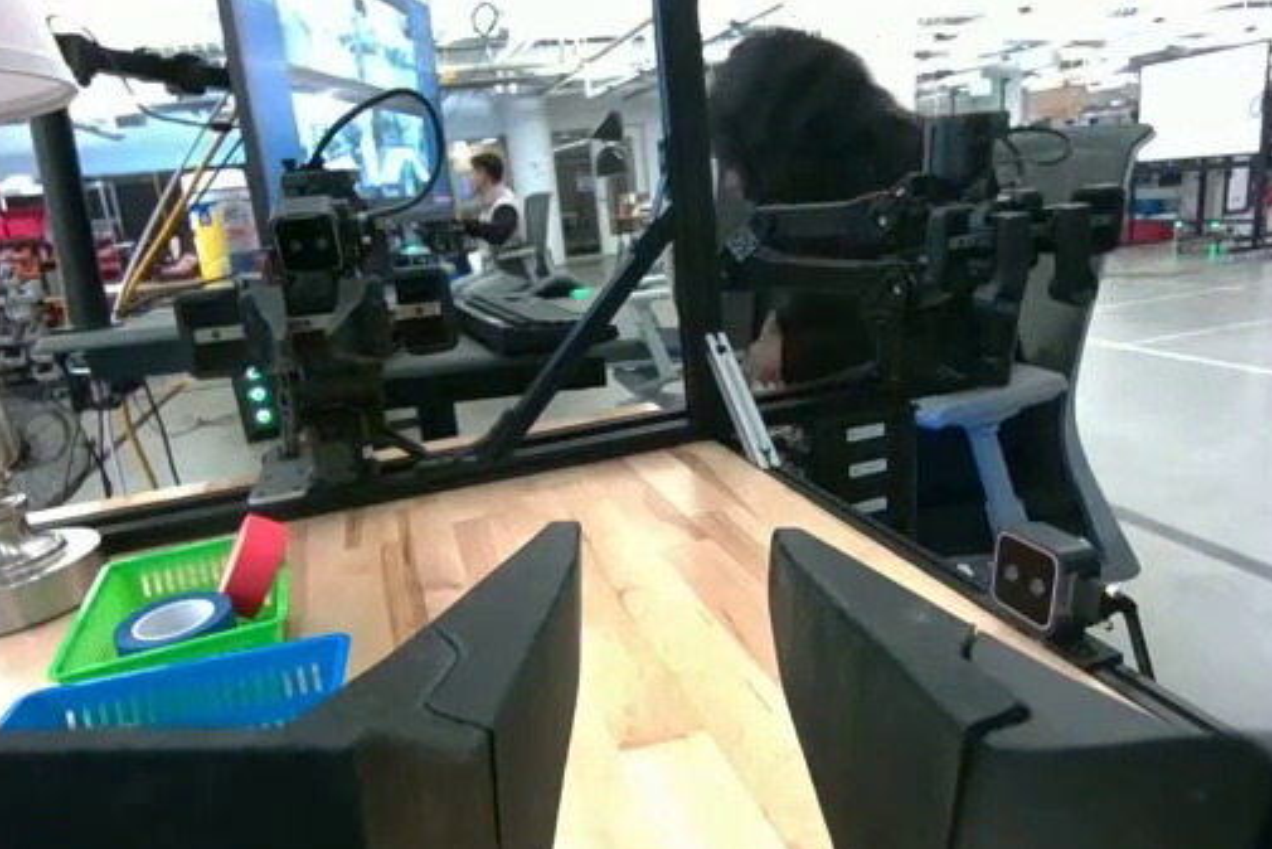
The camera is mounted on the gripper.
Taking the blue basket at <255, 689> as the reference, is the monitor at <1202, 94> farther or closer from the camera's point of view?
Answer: Farther
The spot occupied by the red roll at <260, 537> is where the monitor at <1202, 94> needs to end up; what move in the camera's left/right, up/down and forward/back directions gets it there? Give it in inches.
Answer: 119.1 in to the left / 62.8 in down / 128.5 in back
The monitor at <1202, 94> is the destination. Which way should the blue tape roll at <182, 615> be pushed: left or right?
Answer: Right
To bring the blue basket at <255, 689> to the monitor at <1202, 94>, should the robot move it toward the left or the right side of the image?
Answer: Right
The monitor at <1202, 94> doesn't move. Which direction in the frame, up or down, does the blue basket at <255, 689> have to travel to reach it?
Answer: Up
